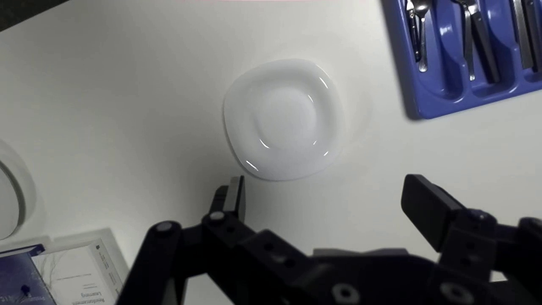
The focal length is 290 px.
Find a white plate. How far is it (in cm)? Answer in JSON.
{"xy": [284, 120], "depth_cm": 55.3}
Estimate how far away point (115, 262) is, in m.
0.735
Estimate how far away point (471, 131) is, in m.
0.503
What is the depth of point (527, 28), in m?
0.443
